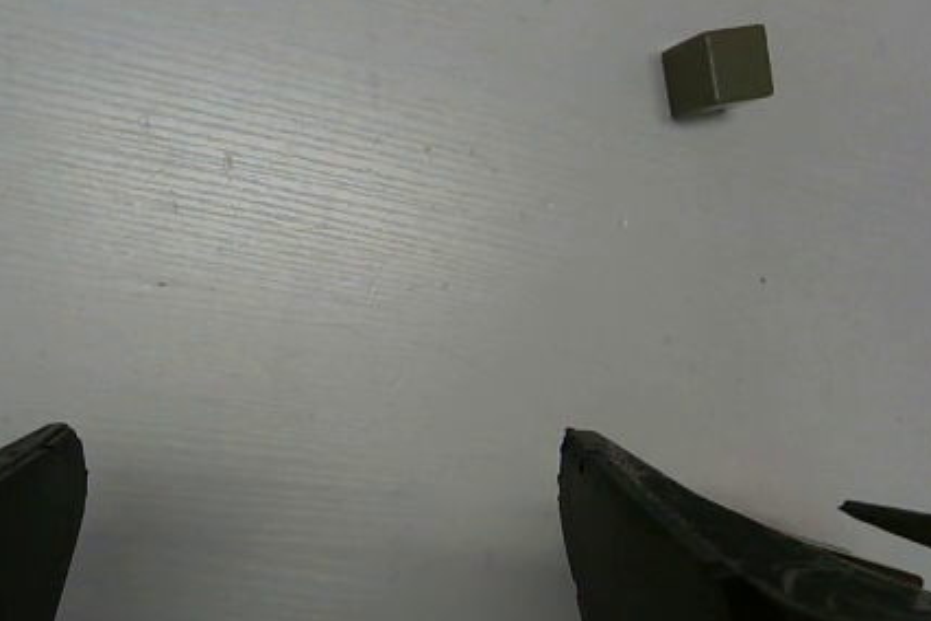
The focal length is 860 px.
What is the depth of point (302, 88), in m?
0.33
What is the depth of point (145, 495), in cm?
32.2
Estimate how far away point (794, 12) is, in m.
0.38
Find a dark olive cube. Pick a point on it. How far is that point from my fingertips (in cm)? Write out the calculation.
Where the fingertips would meet: at (317, 448), depth ≈ 14.9 cm
Dark olive cube: at (722, 68), depth ≈ 33.7 cm
Ahead = object depth - fingertip depth = 33.7 - 14.9 = 18.8 cm
Right of the fingertips ≈ 15.3 cm
Down from the fingertips ≈ -12.9 cm
Distance = √(ahead² + right² + down²) = √(18.8² + 15.3² + (-12.9)²) = 27.5 cm
